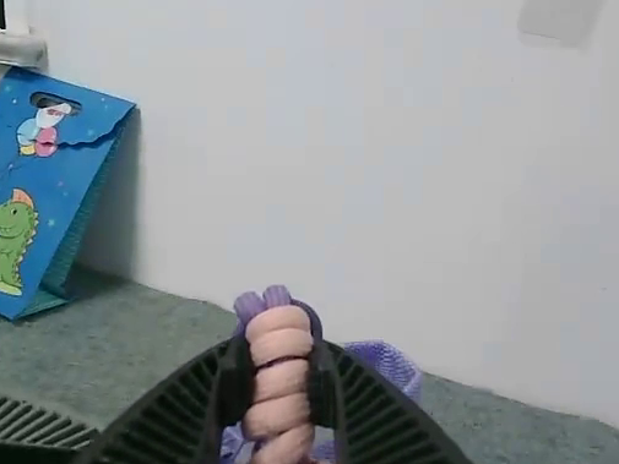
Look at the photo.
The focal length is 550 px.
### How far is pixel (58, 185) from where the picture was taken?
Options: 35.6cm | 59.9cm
59.9cm

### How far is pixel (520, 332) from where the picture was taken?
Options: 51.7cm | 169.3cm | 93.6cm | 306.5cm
51.7cm

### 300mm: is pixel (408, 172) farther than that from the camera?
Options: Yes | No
Yes

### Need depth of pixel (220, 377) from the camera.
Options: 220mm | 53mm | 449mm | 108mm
108mm

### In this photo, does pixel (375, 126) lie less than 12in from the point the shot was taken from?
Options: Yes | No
No

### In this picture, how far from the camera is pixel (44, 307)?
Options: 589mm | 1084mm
589mm

